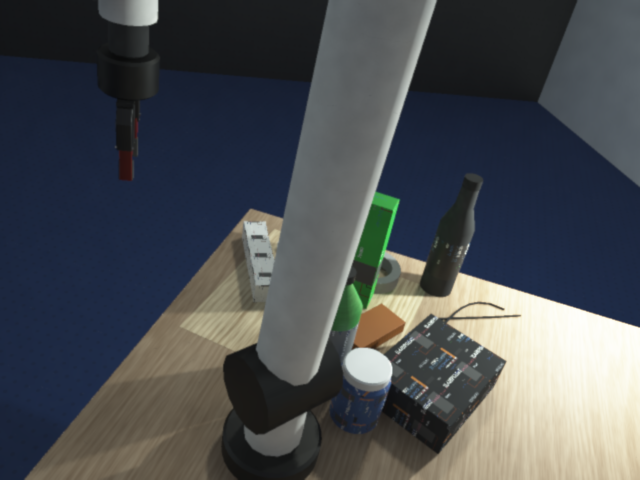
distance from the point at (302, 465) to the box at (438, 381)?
It comes to 0.23 m.
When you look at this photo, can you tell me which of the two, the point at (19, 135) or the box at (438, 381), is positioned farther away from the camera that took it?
The point at (19, 135), it's more distant.
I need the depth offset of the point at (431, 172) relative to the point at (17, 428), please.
About 1.68 m further away.
